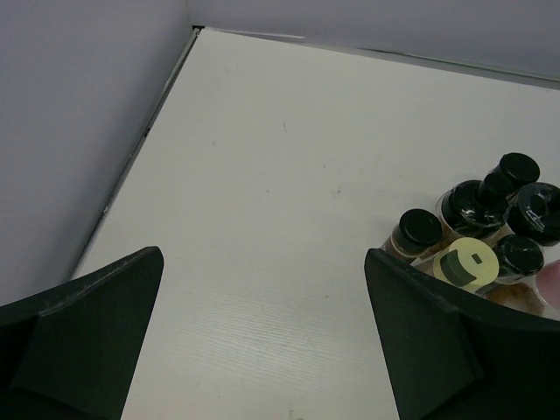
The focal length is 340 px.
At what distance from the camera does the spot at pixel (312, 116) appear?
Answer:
~20.6in.
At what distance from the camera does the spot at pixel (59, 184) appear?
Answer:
~16.2in.
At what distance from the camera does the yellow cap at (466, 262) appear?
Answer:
~11.9in.
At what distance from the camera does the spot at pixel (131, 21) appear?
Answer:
~18.9in.
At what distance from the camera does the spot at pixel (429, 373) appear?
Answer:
~3.6in.
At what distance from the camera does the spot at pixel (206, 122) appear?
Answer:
~20.3in.
